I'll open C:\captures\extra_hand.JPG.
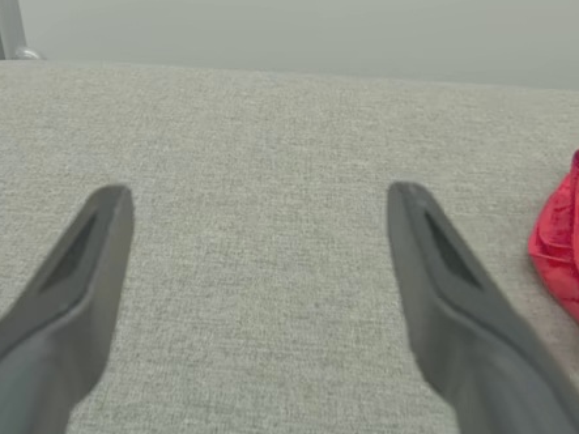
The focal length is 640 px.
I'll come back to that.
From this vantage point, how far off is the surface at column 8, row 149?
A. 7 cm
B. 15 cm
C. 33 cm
C
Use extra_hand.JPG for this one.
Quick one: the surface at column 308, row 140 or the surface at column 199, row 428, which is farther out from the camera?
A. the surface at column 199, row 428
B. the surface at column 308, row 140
B
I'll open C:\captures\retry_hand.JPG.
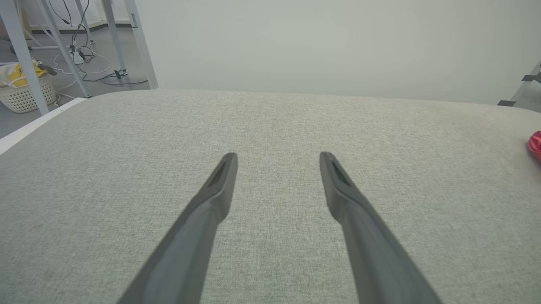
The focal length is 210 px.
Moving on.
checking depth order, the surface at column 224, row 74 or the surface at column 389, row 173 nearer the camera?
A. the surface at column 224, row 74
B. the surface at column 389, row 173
B
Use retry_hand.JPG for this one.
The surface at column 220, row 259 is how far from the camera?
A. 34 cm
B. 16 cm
B
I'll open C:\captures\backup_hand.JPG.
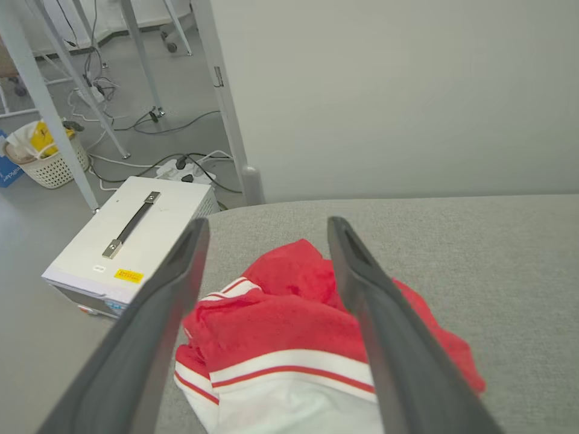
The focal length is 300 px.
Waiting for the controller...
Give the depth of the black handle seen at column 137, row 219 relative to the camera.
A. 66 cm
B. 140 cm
A
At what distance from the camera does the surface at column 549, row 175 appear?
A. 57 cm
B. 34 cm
A
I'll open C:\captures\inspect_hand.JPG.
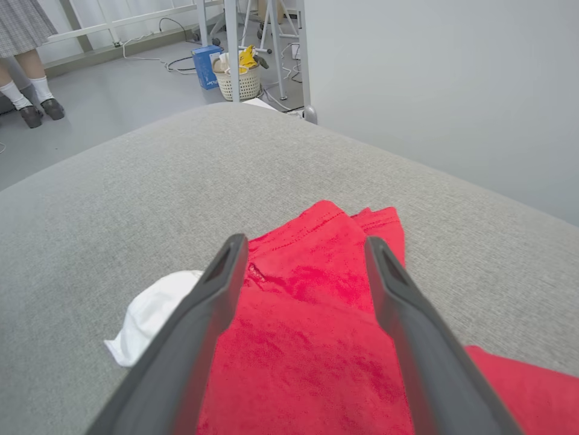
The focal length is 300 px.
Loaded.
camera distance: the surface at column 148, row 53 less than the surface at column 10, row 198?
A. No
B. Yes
A
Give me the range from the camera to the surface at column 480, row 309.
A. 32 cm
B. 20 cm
B
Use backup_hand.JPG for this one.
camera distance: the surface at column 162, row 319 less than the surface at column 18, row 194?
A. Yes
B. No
A
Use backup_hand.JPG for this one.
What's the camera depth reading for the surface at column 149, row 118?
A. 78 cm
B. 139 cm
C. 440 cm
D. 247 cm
B
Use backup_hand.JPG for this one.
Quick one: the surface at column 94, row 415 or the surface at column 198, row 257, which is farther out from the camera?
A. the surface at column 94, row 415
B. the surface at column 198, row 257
B
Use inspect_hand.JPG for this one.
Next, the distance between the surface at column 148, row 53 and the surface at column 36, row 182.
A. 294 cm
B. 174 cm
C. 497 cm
A
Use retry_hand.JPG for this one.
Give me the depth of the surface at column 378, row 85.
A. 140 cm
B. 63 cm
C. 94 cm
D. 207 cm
B
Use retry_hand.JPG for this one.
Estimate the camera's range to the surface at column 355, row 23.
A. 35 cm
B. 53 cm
B
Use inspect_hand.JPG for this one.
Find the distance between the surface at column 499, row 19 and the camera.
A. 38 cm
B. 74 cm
A
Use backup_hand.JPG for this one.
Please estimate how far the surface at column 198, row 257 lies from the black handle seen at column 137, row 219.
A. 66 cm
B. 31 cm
A
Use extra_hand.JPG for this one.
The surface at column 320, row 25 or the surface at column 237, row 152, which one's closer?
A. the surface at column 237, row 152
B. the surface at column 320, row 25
A
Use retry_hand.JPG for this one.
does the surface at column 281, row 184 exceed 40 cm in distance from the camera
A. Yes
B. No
B
